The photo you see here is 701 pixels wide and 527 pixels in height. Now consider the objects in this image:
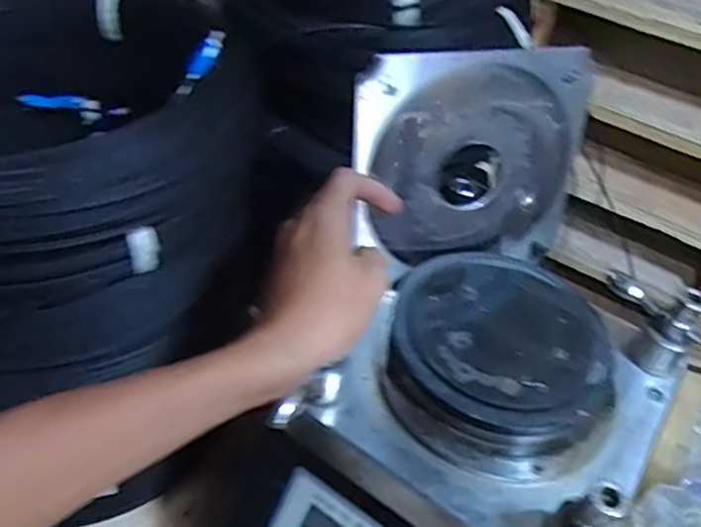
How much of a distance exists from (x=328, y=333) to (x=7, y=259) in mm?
188

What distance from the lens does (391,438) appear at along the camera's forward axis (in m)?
0.405

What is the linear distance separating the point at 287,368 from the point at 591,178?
0.674m

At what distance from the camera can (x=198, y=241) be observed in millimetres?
451

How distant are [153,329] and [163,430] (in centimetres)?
16.5

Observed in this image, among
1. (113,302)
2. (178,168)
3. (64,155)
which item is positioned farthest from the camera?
(113,302)

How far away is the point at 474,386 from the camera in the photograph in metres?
0.402

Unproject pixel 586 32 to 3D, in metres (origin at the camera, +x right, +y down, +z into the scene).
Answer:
(0.323, -0.316, 0.889)

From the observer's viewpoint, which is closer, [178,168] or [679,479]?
[178,168]

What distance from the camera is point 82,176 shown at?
348 millimetres

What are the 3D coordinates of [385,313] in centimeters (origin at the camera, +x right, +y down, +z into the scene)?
(2.4, 3.5, 45.2)

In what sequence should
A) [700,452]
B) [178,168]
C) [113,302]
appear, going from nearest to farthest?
[178,168] → [113,302] → [700,452]

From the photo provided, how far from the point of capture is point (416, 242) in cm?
48.1

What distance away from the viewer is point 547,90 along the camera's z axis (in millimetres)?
453

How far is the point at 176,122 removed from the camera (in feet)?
1.193

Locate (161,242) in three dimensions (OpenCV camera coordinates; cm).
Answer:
(-12.2, -1.4, 42.1)

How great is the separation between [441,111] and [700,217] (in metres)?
0.600

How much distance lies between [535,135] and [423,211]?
0.097m

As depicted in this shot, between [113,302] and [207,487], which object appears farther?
[207,487]

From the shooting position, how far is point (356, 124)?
0.417 m

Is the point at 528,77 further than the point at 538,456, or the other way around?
the point at 528,77

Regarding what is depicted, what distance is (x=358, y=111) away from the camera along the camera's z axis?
414 mm

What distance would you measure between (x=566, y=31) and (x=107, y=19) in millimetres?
623
